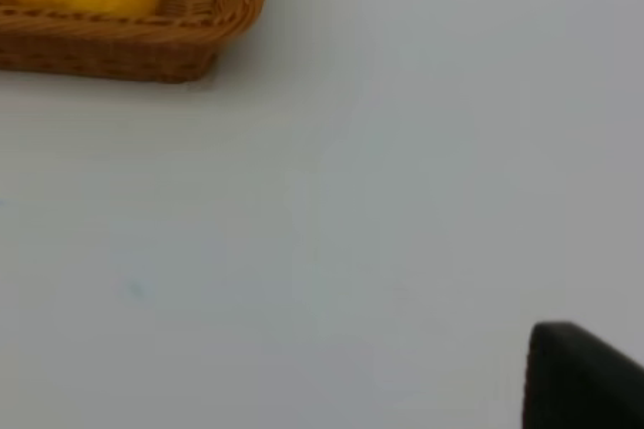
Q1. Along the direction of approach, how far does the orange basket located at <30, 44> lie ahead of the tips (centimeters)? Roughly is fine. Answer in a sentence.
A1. Along the tool axis, the orange basket located at <30, 44> sits beyond the tool tip by 42 cm.

